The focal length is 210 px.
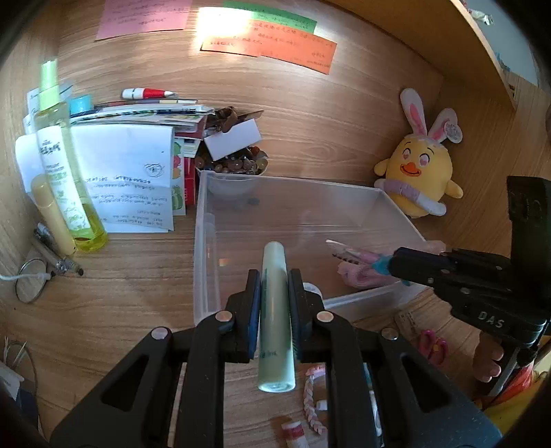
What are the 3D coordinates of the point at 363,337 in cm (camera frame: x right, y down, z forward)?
(3.4, 4.5, 7.0)

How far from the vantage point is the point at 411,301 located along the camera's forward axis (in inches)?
9.12

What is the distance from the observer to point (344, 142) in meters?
0.387

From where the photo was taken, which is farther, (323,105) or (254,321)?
(323,105)

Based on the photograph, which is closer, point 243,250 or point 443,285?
point 443,285

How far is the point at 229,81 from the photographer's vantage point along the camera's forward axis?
10.17 inches

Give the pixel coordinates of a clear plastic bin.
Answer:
[207,241]

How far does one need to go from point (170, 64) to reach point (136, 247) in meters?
0.255

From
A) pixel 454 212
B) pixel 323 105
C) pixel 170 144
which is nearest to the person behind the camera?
pixel 170 144

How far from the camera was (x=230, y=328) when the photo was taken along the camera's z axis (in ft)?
0.246

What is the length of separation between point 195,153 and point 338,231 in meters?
0.225

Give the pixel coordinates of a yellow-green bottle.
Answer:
(65, 172)

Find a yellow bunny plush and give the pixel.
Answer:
(418,172)

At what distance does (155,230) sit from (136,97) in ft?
0.636

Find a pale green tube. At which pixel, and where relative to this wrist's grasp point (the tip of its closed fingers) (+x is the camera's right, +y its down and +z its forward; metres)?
(276,321), offset (0.000, 0.012, -0.036)

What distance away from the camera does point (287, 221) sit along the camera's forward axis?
28.3cm

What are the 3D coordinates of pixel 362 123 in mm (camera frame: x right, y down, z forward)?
(173, -201, 366)

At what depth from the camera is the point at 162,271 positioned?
0.646 ft

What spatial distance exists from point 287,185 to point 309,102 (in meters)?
0.181

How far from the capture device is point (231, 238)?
0.251 m

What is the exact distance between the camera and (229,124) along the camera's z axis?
232 millimetres
